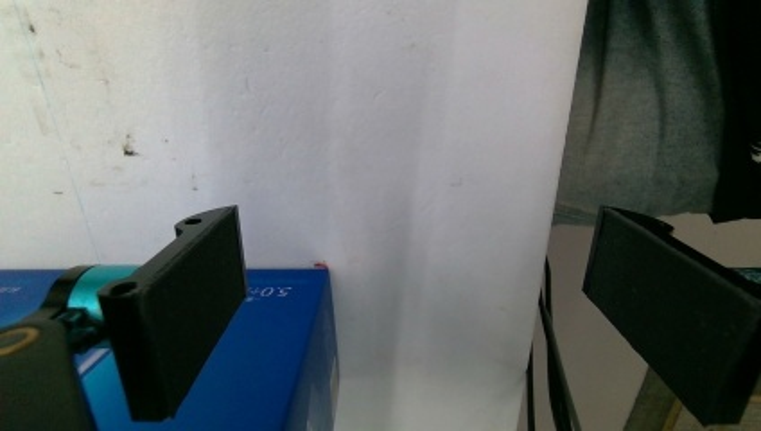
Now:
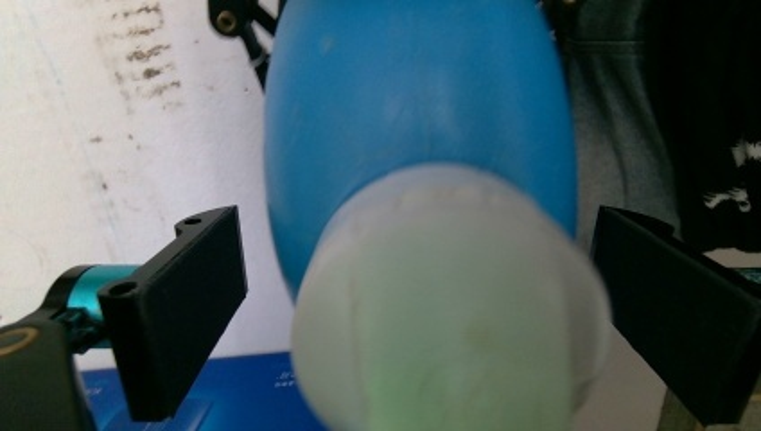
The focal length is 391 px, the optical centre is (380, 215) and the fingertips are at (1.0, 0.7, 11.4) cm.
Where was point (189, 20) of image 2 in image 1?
out of view
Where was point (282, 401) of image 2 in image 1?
[260, 317]
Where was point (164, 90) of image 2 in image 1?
out of view
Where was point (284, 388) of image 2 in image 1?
[263, 301]
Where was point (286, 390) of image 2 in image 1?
[267, 303]
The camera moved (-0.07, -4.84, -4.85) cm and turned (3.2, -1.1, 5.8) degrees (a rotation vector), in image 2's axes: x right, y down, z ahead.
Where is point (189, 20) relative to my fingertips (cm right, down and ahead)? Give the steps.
In image 1: out of view, so can't triangulate
Estimated depth: about 23.5 cm
Right of the camera: about -11.6 cm
Down from the camera: about -11.9 cm
From the fingertips = (right, down, depth) - fingertips = (-11.6, -11.9, 23.5) - (1.0, 0.7, 11.4) = (-12.6, -12.6, 12.1) cm
Between the fingers? no
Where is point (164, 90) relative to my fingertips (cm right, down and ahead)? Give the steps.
In image 1: out of view, so can't triangulate
Estimated depth: about 24.7 cm
Right of the camera: about -13.8 cm
Down from the camera: about -8.0 cm
From the fingertips = (right, down, depth) - fingertips = (-13.8, -8.0, 24.7) - (1.0, 0.7, 11.4) = (-14.8, -8.7, 13.3) cm
Between the fingers? no
